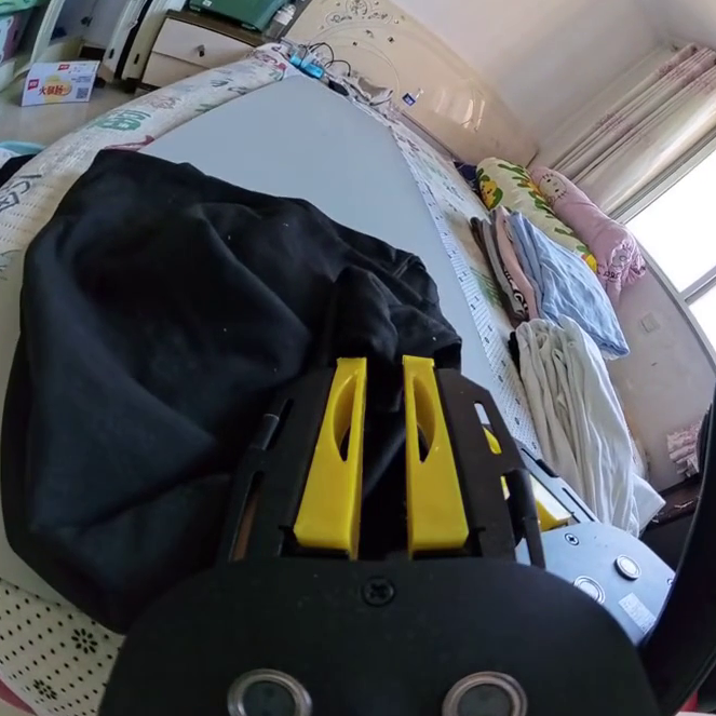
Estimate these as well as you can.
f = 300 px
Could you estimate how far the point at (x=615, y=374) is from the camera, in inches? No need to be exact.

56 in from the camera.

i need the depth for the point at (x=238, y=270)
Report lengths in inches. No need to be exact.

Maybe 6 in.

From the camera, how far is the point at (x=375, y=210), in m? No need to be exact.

It's 0.48 m away.

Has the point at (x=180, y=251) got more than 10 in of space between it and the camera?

No.

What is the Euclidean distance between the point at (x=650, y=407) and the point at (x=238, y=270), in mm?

Estimated: 2040 mm.

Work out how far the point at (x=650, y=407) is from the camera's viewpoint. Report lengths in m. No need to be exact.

The depth is 1.19 m.

